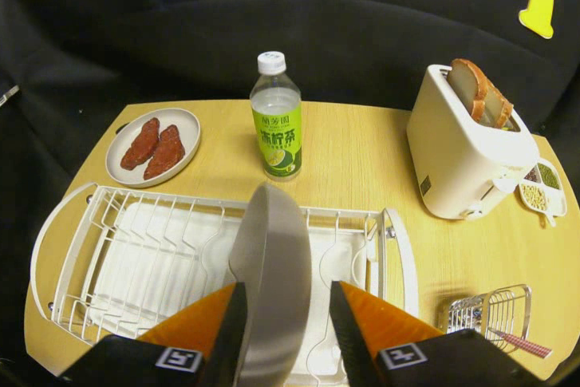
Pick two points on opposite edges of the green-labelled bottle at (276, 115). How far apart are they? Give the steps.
Real span ≈ 5.6 cm
Endpoints: (253, 116), (300, 114)
Span in the image = √((300 - 253)² + (116 - 114)²) = 47 px
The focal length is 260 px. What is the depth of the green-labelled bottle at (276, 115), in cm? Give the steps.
Depth = focal length × real span / span in the image = 260 × 5.6 / 47 = 31.0 cm
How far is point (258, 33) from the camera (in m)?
0.434
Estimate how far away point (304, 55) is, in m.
0.475
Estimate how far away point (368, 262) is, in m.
0.294
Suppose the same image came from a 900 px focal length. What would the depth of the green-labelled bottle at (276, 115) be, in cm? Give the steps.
Depth = focal length × real span / span in the image = 900 × 5.6 / 47 = 107.2 cm
